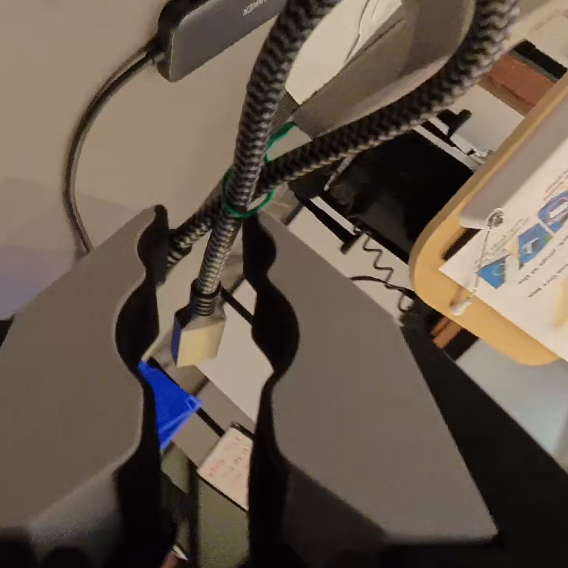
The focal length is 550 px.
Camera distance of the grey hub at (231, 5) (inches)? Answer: 10.2
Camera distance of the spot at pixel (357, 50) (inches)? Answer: 18.9
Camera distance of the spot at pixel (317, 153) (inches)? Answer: 4.7
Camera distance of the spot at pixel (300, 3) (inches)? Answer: 3.5
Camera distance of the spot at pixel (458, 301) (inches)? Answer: 18.0
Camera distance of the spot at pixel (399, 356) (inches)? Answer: 3.6
